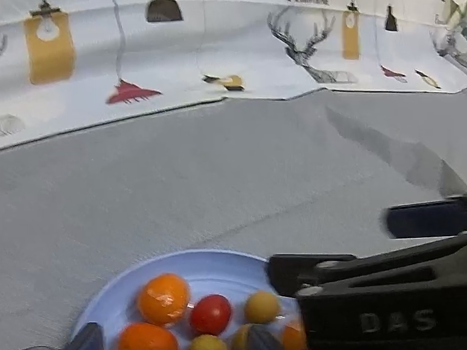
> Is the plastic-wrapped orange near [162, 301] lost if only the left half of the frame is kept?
no
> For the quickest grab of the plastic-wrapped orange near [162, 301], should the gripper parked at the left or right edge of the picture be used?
left
